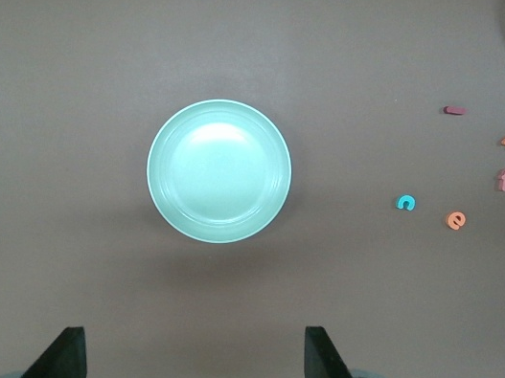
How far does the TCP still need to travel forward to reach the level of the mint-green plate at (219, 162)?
37.0 cm
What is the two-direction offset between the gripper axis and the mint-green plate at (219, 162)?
1.0 cm right, 7.6 cm up
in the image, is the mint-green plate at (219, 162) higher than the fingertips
yes
